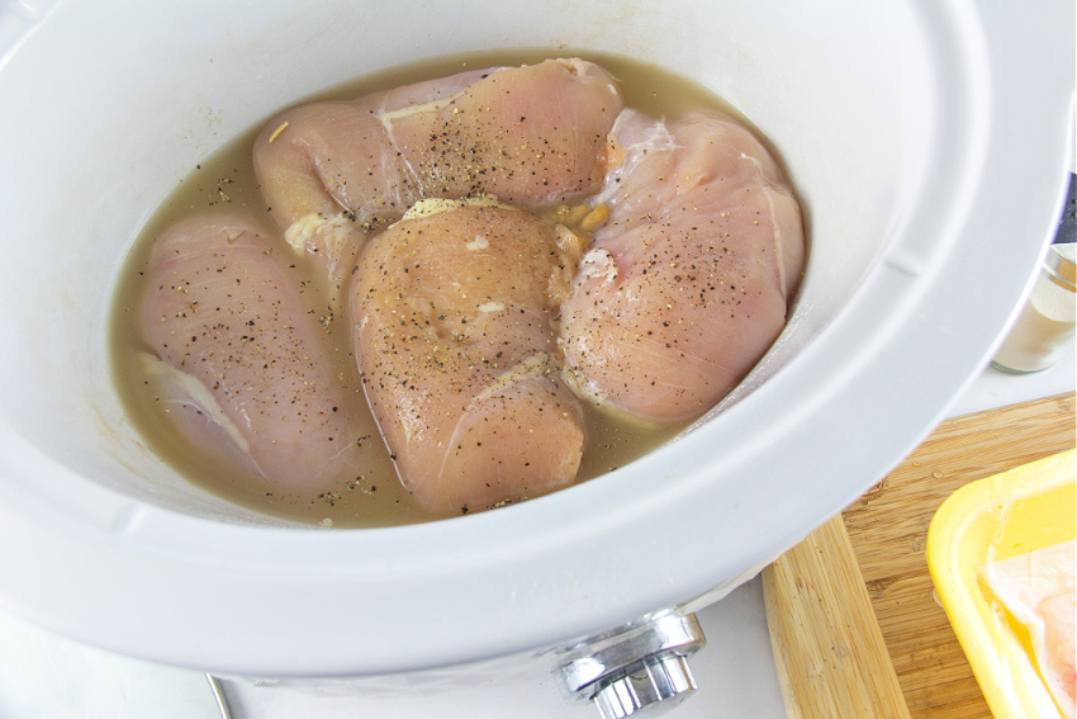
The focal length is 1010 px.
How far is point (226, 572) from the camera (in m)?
0.26
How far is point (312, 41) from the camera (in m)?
0.43
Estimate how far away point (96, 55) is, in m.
0.38
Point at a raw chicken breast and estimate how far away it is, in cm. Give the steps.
Location: (435, 151)
Opposite edges: (262, 189), (622, 105)
Span in the image = sqrt((622 - 262)^2 + (189 - 105)^2) = 370 px
True span: about 15.5 cm
Distance = focal length * true span / span in the image = 1010 * 15.5 / 370 = 42.3 cm
